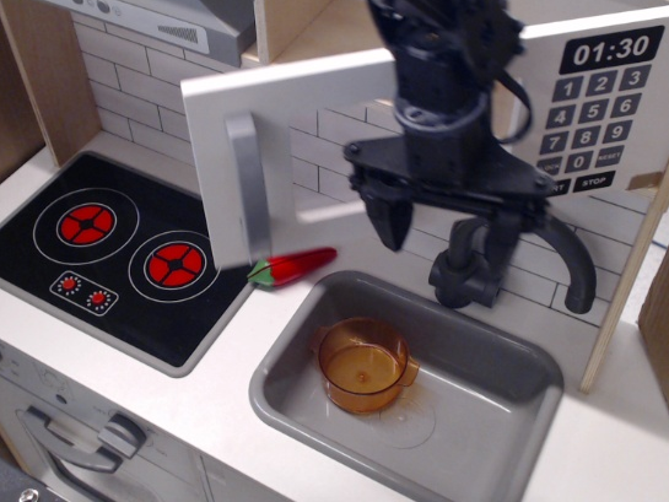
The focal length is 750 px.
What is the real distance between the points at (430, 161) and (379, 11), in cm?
7.8
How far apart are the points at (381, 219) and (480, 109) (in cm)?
9.6
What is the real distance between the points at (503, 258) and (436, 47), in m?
0.129
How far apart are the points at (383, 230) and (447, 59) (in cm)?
13.2
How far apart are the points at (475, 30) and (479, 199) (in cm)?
11.1
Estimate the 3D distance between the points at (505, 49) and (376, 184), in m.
0.103
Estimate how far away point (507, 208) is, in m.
0.355
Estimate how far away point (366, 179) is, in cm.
38.2
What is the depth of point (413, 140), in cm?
33.7
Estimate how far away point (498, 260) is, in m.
0.380
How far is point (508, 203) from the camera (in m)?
0.353
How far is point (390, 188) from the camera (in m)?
0.381
